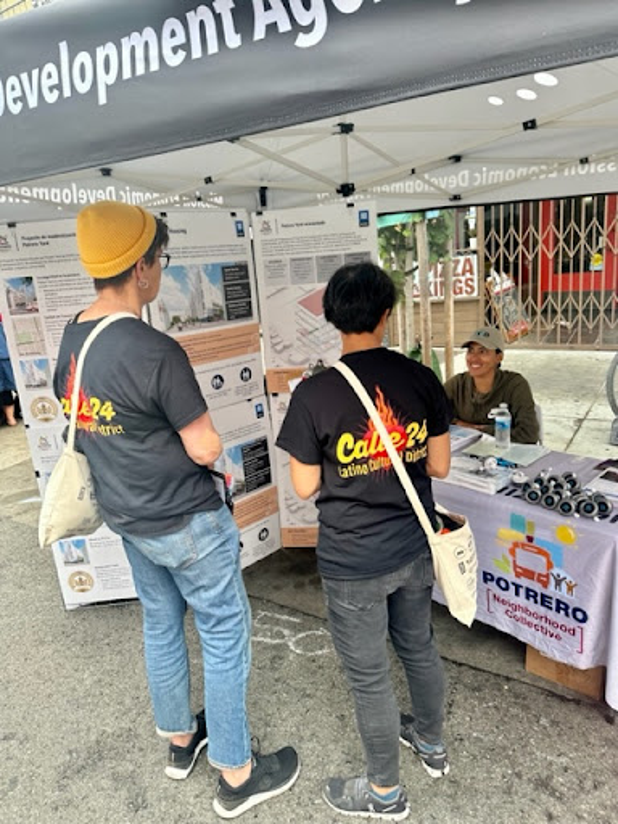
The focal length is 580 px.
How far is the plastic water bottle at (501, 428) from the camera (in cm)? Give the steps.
Opposite edges: (497, 407), (507, 448)
Real size ≈ 20.3 cm
Size in pixels = √((507 − 497)² + (448 − 407)²) = 42 px
Distance = focal length × real size / size in pixels = 580 × 20.3 / 42 = 280.3 cm
